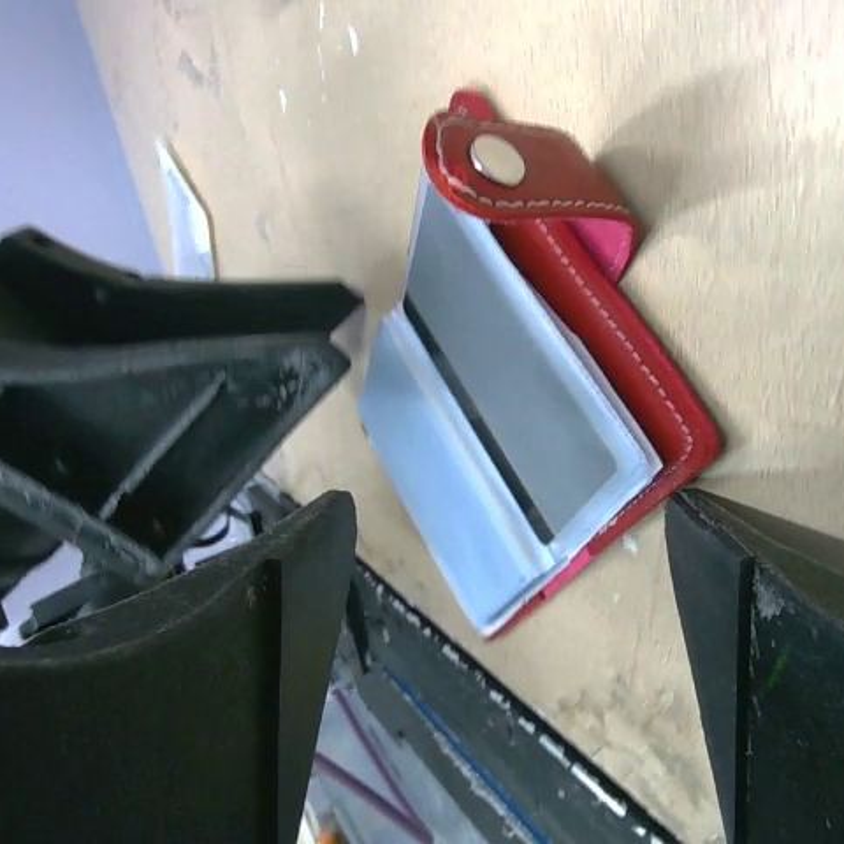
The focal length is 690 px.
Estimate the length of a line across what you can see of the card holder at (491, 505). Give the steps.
True size ≈ 10.2 cm
Edge pixels: (421, 188), (617, 536)
Apparent size = √((617 - 421)² + (536 - 188)²) = 399 px
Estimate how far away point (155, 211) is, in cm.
54.5
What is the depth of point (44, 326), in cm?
23.4
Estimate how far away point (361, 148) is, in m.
0.22
